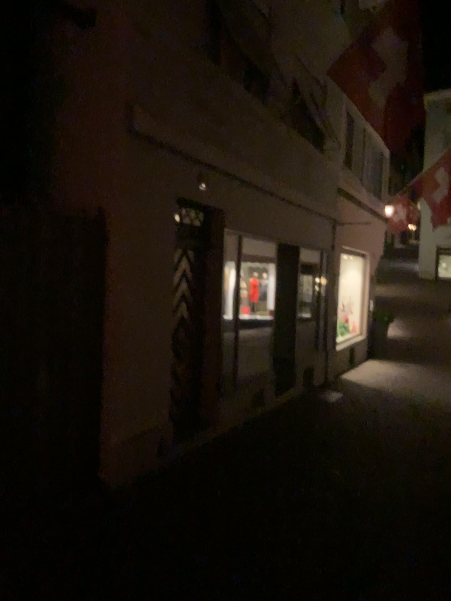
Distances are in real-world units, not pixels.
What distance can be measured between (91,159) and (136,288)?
108 centimetres

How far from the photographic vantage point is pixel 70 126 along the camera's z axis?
13.4ft

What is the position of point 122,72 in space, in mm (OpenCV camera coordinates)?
(-784, -1693, 3869)

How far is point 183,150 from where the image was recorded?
4.57 metres

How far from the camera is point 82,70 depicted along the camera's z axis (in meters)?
4.02

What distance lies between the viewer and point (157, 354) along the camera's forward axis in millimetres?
4516

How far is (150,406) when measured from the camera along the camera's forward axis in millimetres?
4449

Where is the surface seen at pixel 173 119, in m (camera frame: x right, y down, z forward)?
(-0.45, -1.53, 4.45)

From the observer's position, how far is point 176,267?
4730 mm

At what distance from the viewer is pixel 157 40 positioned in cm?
427

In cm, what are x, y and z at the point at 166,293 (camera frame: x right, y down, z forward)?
(-53, 0, 460)

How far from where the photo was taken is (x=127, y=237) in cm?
397

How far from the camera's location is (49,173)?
4156 millimetres

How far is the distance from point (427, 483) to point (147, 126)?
3.95 meters
